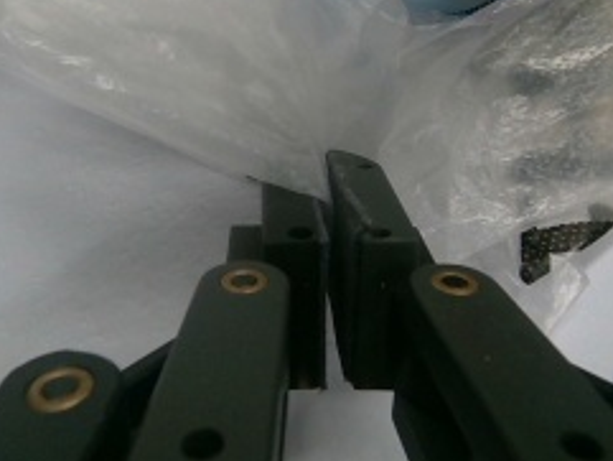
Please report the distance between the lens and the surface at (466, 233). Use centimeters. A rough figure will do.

That's 11 centimeters.

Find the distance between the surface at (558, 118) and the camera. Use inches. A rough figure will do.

5 inches from the camera.

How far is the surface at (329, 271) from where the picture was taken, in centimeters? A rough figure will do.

That's 10 centimeters.

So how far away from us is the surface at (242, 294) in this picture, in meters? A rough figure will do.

It's about 0.07 meters away.

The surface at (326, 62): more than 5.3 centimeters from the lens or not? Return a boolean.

True

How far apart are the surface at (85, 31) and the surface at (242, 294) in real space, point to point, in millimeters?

The distance is about 80 millimeters.

